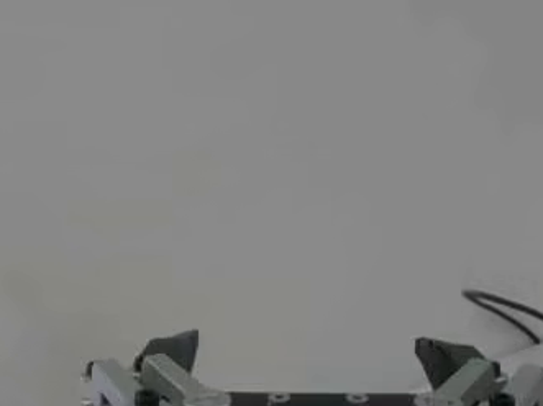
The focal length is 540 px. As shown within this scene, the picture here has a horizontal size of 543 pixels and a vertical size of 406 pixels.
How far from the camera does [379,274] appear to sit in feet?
2.204

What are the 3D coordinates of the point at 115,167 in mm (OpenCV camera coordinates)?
(-187, -42, 652)

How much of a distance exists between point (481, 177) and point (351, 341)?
0.853 ft

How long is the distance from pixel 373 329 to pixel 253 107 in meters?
0.317

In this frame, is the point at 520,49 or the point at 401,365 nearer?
the point at 520,49

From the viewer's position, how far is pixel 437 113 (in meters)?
0.637

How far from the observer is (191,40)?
627 millimetres

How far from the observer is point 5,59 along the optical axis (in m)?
0.633

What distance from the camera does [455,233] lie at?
0.662 meters

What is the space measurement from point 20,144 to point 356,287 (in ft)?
1.455

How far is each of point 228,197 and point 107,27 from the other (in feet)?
0.790

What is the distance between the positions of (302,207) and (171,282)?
189 millimetres

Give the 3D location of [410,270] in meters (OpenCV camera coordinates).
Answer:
(0.174, 0.085, 0.671)

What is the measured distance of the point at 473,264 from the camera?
0.669 meters

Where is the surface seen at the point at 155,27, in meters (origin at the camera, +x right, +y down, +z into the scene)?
(-0.134, -0.202, 0.626)

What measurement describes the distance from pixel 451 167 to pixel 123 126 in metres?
0.395

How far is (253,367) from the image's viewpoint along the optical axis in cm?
69.4

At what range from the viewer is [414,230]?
66.1cm

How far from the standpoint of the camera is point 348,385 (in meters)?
0.698

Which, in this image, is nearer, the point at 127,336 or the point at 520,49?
the point at 520,49
